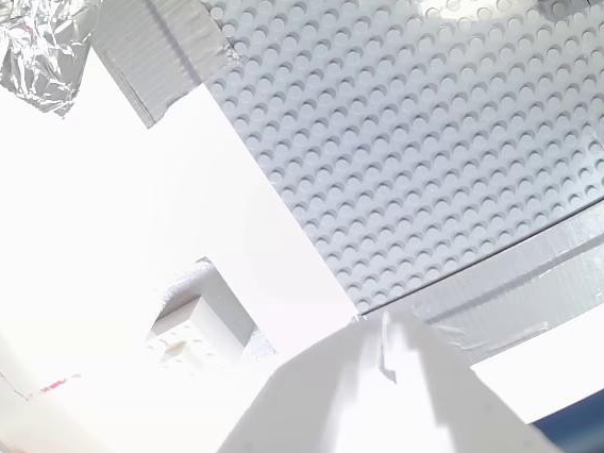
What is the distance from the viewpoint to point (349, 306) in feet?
0.775

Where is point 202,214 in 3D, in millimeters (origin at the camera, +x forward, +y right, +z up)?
(230, -40, 5)

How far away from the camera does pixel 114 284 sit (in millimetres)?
255

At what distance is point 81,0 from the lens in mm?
194

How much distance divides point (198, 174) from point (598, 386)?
20.7 cm

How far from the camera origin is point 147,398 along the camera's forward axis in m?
0.286

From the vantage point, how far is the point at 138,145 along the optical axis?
0.221m

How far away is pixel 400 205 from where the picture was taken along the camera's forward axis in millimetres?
211

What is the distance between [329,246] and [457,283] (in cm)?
5.3

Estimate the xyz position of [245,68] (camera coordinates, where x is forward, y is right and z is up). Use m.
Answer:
(0.199, -0.021, 0.056)

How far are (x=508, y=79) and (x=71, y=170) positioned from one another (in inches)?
7.13

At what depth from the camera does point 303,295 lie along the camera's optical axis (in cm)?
23.8

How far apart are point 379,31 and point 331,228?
77mm

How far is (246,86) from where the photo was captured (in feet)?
0.663

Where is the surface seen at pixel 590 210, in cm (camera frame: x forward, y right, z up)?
(19.6, 11.0, 0.6)

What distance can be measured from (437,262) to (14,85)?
19.6cm

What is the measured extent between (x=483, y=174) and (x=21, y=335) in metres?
0.254

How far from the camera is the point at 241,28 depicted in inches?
7.58

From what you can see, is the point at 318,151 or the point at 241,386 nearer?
the point at 318,151
